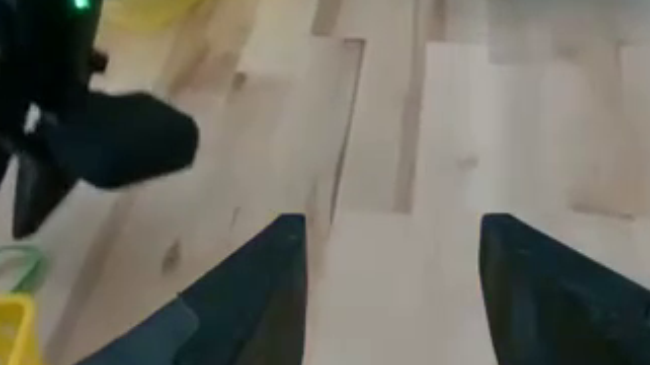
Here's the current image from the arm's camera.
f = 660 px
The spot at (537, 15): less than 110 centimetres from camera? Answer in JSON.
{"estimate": true}

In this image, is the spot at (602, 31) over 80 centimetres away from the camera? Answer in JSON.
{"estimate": false}

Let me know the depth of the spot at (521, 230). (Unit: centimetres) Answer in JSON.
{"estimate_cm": 10}

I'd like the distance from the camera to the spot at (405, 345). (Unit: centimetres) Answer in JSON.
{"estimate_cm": 33}

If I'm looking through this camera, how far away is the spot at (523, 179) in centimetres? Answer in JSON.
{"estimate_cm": 39}

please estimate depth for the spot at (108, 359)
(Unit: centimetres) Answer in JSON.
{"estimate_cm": 6}

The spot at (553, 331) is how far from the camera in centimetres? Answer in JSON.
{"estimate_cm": 8}

